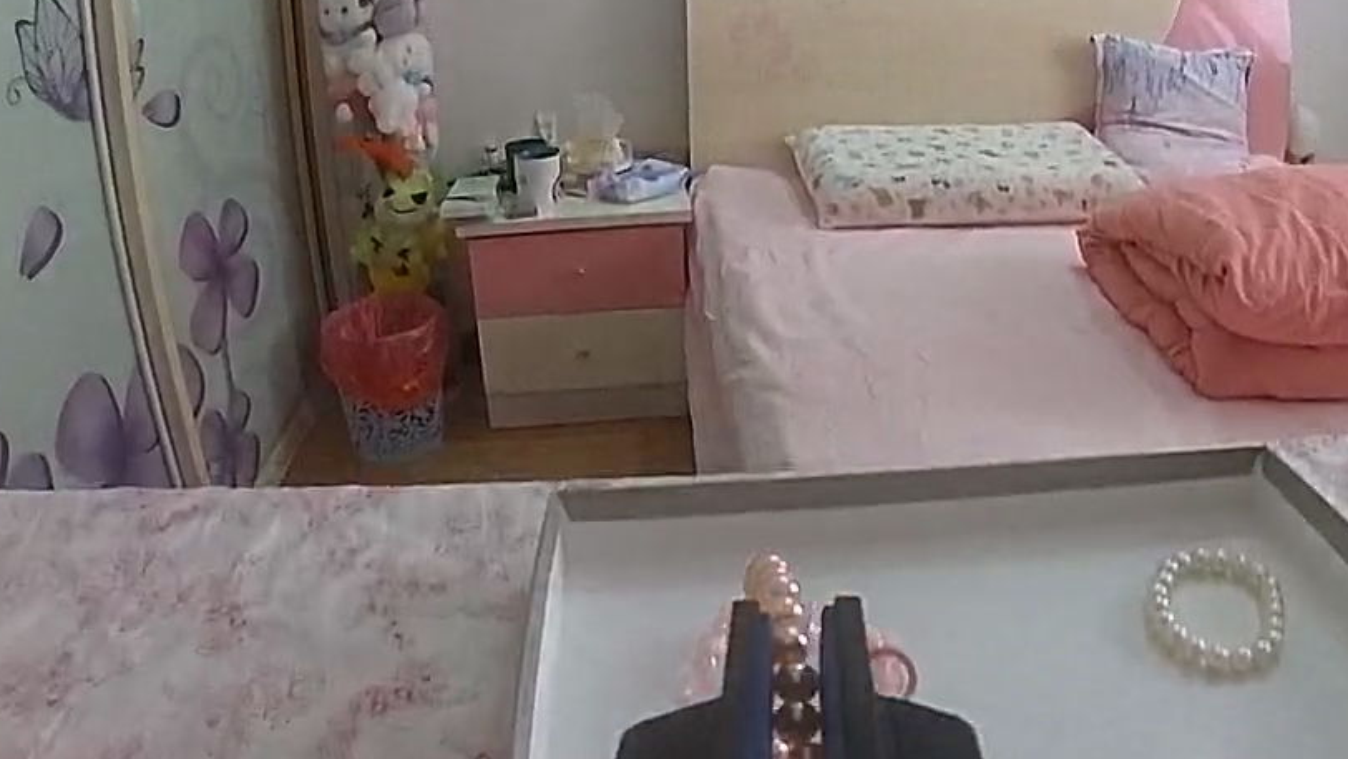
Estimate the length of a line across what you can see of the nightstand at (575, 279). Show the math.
True size ≈ 46.0 cm
Opposite edges: (570, 199), (586, 421)
Apparent size = √((586 − 570)² + (421 − 199)²) = 223 px
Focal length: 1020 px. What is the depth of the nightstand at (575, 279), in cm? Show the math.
Depth = focal length × true size ÷ apparent size = 1020 × 46.0 ÷ 223 = 210.4 cm
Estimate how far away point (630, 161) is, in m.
2.132
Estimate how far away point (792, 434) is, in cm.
118.0
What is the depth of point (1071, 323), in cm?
149.4
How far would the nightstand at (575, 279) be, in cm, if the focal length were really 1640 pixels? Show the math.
Depth = focal length × true size ÷ apparent size = 1640 × 46.0 ÷ 223 = 338.3 cm
